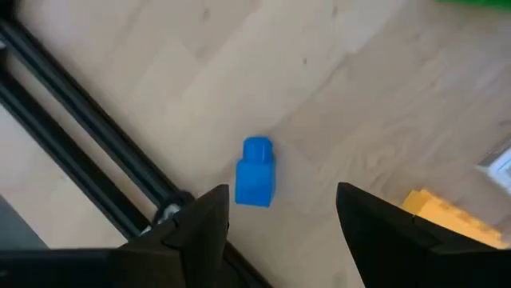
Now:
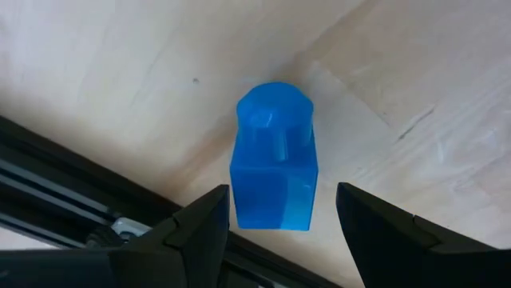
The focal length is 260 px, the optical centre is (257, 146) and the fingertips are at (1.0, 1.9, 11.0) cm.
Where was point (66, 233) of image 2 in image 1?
[130, 214]
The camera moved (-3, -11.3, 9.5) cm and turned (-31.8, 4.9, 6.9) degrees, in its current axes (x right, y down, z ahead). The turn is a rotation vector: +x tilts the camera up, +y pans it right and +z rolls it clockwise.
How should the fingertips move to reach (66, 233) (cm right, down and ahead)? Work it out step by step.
Match in image 1: (130, 214)
Lens distortion: small
Corrected for the turn = (130, 214) rotated by (31.8, -4.9, -6.9) degrees = (102, 83)
Disparity in y = 83 − 233 = -150 px
Pixels from centre = 83 − 146 = -63 px
Depth = (focal length × move down − pixels from centre × move ahead) ÷ disparity = (260 × (-11.3) − (-63) × 9.5) ÷ (-150) = (-2938 − (-598.5)) ÷ (-150) = -2339.5 ÷ (-150) = 15.6 cm
Right of the camera ≈ -11.6 cm
Down from the camera ≈ 5.3 cm
From the fingertips = (right, down, depth) − fingertips = (-11.6, 5.3, 15.6) − (1.0, 1.9, 11.0) = (-12.6, 3.4, 4.6) cm
If I closed now, would that point be between the fingertips? no
